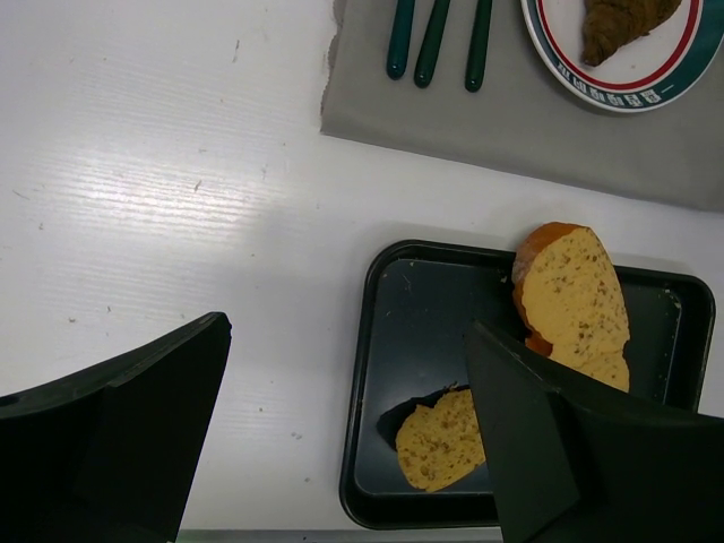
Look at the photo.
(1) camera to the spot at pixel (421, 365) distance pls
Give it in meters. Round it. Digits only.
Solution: 0.38
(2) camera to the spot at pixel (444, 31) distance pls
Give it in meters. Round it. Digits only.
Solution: 0.35
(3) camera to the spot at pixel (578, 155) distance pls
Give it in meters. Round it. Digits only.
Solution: 0.38
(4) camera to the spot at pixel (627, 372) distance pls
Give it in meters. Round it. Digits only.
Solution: 0.40
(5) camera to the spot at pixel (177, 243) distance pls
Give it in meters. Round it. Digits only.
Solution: 0.33
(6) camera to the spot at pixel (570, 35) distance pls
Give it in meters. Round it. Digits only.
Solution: 0.37
